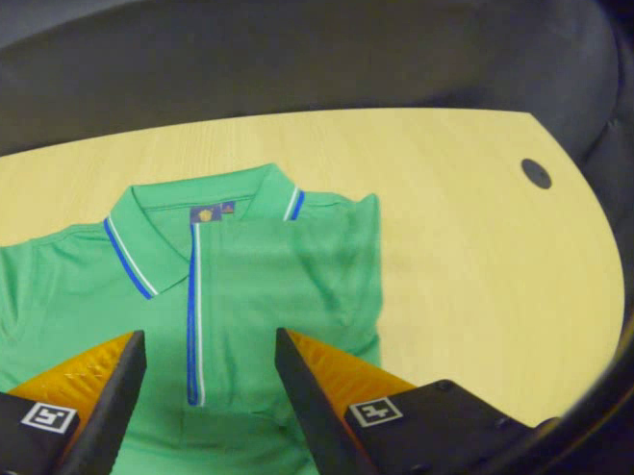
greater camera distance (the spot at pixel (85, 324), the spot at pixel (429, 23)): The spot at pixel (429, 23).
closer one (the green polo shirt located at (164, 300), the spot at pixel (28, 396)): The spot at pixel (28, 396).
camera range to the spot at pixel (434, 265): 0.264m.
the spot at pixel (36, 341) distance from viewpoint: 0.159m.
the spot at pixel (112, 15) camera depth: 0.174m.
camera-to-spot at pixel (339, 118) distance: 0.361m.
